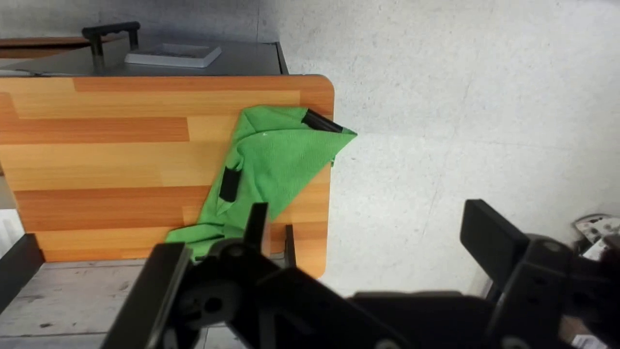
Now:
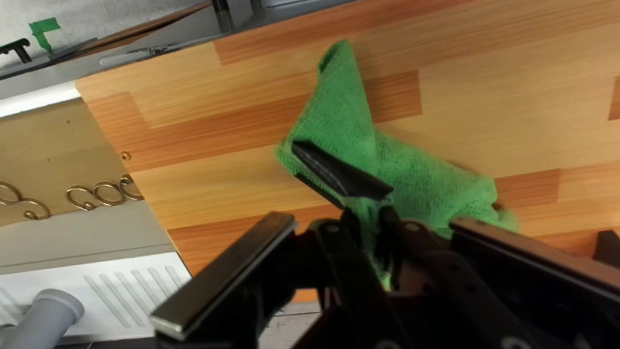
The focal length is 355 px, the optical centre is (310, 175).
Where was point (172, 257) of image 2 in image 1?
[11, 213]
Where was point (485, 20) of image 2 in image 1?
[221, 101]
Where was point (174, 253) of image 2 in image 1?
[14, 210]
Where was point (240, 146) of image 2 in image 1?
[81, 140]
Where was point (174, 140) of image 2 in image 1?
[34, 129]
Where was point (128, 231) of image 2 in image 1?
out of view
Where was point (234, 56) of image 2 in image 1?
[84, 88]
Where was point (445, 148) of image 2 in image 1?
[205, 163]
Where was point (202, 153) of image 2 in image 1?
[53, 140]
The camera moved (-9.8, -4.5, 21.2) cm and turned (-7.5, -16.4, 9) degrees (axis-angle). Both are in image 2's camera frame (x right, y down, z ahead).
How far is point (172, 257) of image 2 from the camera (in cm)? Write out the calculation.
Match in image 1: (11, 213)
Lens distortion: small
Corrected for the turn = (11, 213) rotated by (7.5, 16.4, -9) degrees = (160, 195)
Disparity in y = 195 - 257 = -62 px
Pixels from centre = 195 - 175 = 20 px
Depth = (focal length * move down - pixels from centre * move ahead) / disparity = (355 * (-4.5) - 20 * 21.2) / (-62) = (-1597.5 - 424) / (-62) = -2021.5 / (-62) = 32.6 cm
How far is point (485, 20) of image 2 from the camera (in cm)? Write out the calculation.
Match in image 1: (221, 101)
Lens distortion: small
Corrected for the turn = (221, 101) rotated by (7.5, 16.4, -9) degrees = (309, 61)
Disparity in x = 309 - 485 = -176 px
Pixels from centre = 309 - 310 = -1 px
Depth = (focal length * move right - pixels from centre * move ahead) / disparity = (355 * (-9.8) - (-1) * 21.2) / (-176) = (-3479 - (-21.2)) / (-176) = -3457.8 / (-176) = 19.6 cm
